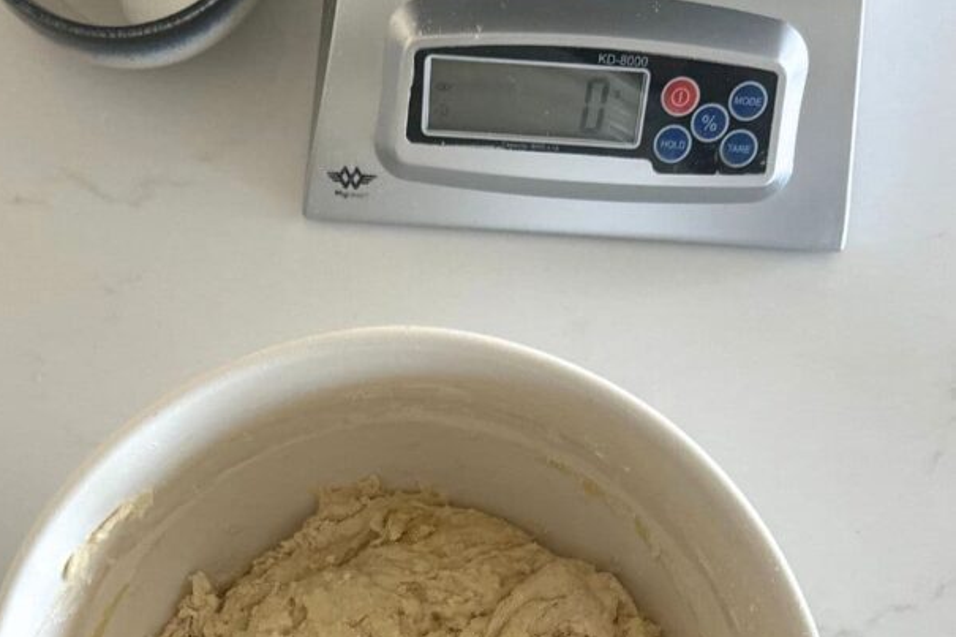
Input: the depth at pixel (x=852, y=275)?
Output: 0.71 metres
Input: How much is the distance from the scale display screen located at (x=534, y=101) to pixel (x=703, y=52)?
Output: 0.06 metres
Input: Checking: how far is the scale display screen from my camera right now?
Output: 0.67 metres
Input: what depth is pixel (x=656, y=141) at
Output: 0.67 metres
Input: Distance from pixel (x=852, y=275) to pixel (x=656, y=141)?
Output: 0.09 metres
